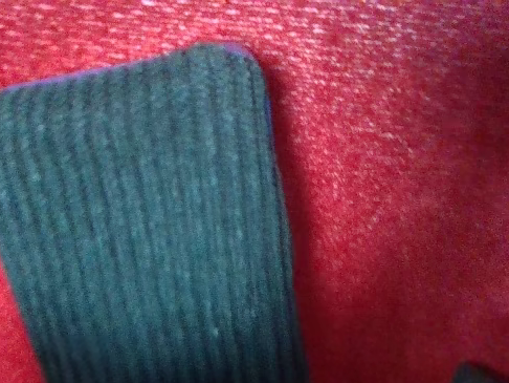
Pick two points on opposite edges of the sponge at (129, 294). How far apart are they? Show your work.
True span ≈ 5.2 cm
Endpoints: (22, 312), (291, 268)
Span in the image = √((291 − 22)² + (312 − 268)²) = 273 px
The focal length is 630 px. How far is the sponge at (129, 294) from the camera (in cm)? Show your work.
Depth = focal length × true span / span in the image = 630 × 5.2 / 273 = 12.0 cm
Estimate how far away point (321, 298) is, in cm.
15.0
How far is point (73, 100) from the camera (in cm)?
10.7
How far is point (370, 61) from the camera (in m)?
0.127
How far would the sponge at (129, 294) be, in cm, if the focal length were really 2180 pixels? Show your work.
Depth = focal length × true span / span in the image = 2180 × 5.2 / 273 = 41.5 cm
